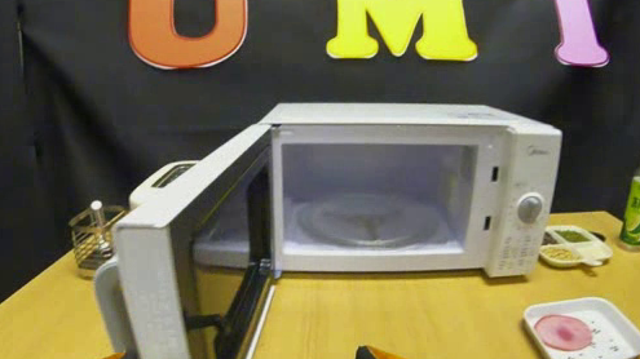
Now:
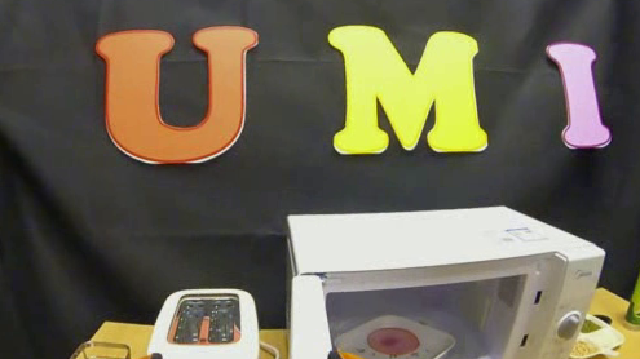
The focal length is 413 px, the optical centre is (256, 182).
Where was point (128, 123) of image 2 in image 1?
[147, 37]
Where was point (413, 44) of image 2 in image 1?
out of view
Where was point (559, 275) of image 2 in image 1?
[510, 149]
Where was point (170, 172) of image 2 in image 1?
[182, 76]
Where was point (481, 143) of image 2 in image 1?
[471, 54]
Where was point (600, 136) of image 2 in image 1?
[596, 56]
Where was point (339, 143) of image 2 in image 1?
[331, 49]
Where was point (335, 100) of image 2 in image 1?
[328, 12]
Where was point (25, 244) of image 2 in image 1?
[61, 145]
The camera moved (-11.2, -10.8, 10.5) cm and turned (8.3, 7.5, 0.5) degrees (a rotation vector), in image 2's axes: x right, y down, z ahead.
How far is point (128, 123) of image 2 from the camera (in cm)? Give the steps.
Same point in image 1: (147, 37)
Lens distortion: too large to triangulate
Depth by eye ≈ 72.3 cm
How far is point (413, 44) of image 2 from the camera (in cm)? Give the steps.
Same point in image 1: out of view, so can't triangulate
Depth by eye ≈ 76.7 cm
